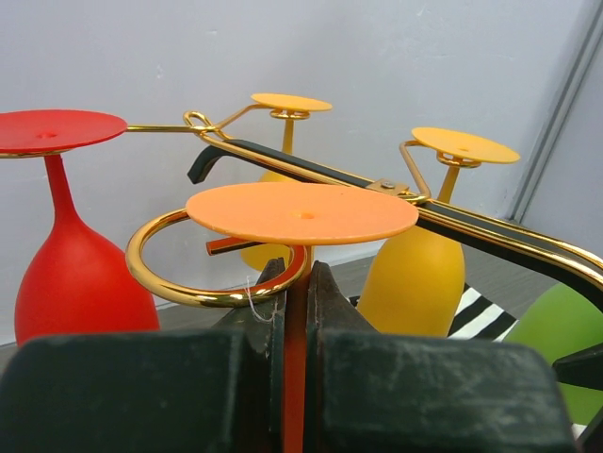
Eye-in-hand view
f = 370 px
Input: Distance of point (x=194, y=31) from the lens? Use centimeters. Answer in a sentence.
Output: The depth is 38.6 cm.
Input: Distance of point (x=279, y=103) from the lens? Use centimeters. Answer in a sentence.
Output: The depth is 33.0 cm.
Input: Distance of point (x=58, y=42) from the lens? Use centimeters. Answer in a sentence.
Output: The depth is 33.6 cm.
